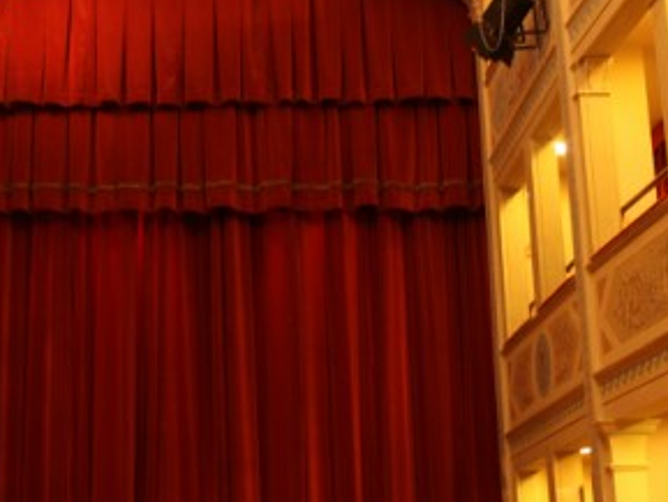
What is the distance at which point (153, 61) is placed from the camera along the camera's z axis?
1673cm

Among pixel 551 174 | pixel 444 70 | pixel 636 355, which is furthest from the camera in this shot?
pixel 444 70

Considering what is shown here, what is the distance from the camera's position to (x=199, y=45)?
16808 millimetres

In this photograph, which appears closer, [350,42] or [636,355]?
[636,355]

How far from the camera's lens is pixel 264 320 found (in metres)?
16.2

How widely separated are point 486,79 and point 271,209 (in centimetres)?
309

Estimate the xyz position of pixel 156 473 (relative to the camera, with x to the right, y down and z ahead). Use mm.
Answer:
(-2121, 2640, 15491)

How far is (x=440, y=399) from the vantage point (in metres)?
15.9

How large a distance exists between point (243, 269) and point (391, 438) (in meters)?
2.73

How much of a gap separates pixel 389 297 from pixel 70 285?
3.94m

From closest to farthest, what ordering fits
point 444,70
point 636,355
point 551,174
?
point 636,355, point 551,174, point 444,70

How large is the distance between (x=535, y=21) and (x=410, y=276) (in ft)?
13.6

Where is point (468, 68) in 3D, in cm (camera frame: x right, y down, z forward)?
(170, -233, 1688)

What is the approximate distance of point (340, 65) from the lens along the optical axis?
55.2ft

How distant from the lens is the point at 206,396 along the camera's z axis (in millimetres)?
15925

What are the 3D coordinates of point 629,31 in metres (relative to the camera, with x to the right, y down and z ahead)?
(2.46, -1.84, 11.15)

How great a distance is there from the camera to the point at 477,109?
16.8 meters

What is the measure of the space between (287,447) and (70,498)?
8.67 ft

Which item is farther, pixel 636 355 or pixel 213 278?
pixel 213 278

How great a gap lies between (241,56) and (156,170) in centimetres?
185

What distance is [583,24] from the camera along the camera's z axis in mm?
11631

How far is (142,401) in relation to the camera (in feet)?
51.7
